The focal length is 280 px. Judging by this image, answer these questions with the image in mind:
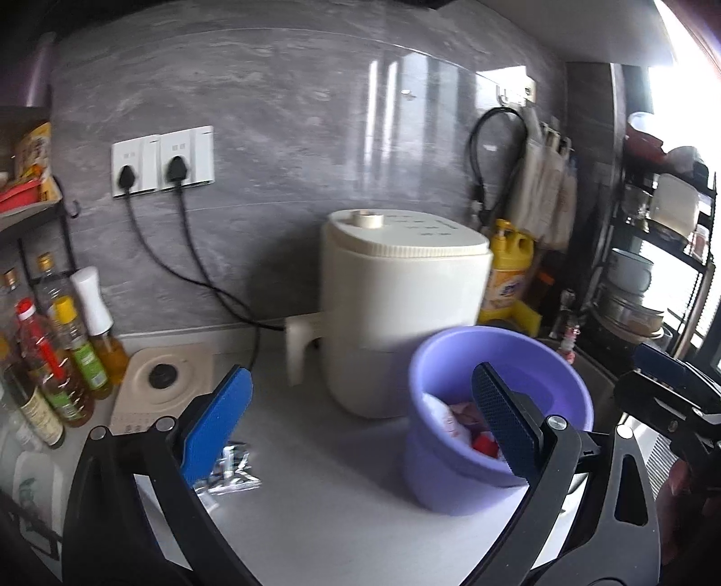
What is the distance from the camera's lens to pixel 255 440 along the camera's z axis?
314 mm

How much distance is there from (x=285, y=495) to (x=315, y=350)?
0.283 m

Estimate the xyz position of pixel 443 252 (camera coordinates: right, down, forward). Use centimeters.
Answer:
(8.4, -3.8, 26.8)

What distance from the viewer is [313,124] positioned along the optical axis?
0.367 metres

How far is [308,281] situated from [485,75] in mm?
571

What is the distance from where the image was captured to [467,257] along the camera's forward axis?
281 mm

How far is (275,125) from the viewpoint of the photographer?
1.140ft

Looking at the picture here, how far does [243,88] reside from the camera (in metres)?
0.301

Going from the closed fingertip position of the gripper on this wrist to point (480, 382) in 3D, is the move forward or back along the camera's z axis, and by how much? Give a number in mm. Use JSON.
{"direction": "back", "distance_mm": 30}

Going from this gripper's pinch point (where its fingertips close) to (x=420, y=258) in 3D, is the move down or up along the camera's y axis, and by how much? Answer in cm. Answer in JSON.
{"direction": "up", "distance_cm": 6.4}

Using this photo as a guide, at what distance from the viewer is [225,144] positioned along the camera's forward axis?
13.09 inches

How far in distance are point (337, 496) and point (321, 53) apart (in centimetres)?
61.2

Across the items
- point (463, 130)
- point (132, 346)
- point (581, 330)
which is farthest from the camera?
point (581, 330)

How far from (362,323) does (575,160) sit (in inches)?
27.91

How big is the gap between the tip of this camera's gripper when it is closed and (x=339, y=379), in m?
0.248

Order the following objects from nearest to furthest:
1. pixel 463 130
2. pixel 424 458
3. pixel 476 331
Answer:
pixel 424 458
pixel 476 331
pixel 463 130

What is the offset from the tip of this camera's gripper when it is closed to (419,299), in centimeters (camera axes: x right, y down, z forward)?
(6.1, -2.5, 14.8)

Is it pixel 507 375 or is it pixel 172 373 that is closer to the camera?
pixel 507 375

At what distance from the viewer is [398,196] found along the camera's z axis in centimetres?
47.4

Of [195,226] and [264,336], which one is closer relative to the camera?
[195,226]

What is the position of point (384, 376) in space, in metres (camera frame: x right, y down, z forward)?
(0.029, 0.104, 0.319)

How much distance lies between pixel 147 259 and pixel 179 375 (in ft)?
0.645

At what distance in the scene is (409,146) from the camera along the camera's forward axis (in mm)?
437

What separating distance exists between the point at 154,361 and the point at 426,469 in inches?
17.70

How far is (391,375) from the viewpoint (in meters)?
0.317

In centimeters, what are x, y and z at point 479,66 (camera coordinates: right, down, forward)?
(24.9, -46.2, 39.3)
